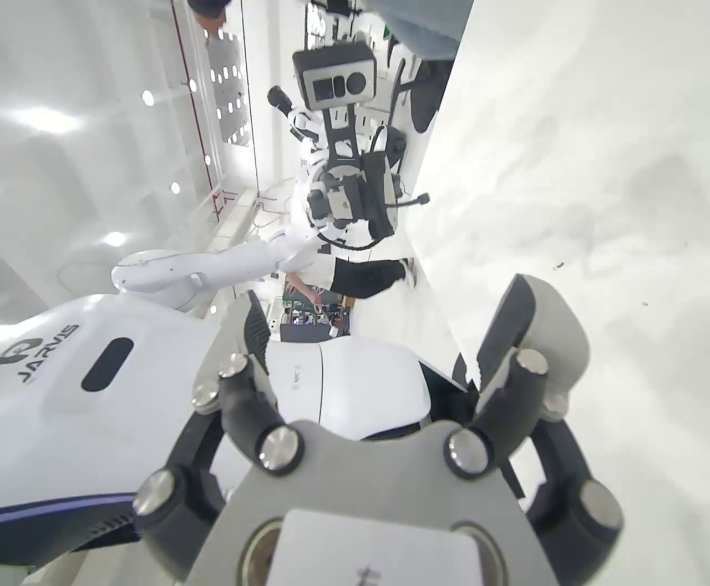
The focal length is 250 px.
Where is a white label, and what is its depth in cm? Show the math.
Location: (319, 550)
Endpoints: (277, 547), (477, 547)
Size in pixels = 477 - 277 = 200 px
Real size ≈ 3.7 cm
Depth = focal length · real size / size in pixels = 250 · 3.7 / 200 = 4.6 cm
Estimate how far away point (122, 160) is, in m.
3.736
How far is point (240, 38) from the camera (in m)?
4.432
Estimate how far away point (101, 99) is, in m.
3.365
